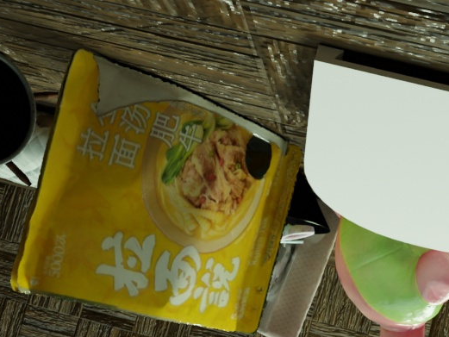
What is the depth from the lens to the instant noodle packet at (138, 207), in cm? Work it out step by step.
Edge pixels: (41, 170), (281, 237)
Real size across the view ≈ 18.4 cm
Size in pixels = √((281 − 41)² + (237 − 170)²) = 249 px
Focal length ≈ 790 px
Distance from the camera = focal length × real size / size in pixels = 790 × 18.4 / 249 = 58.4 cm
